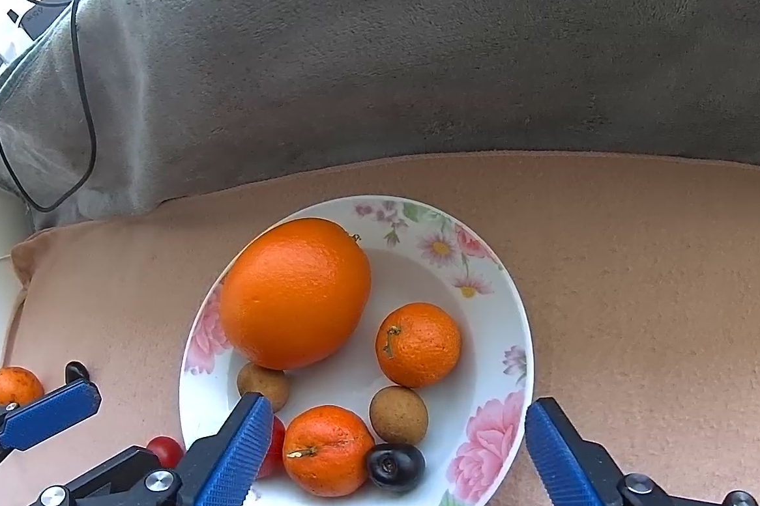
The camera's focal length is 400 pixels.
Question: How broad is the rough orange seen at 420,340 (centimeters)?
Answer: 3.6cm

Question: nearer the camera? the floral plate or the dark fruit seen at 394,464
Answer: the dark fruit

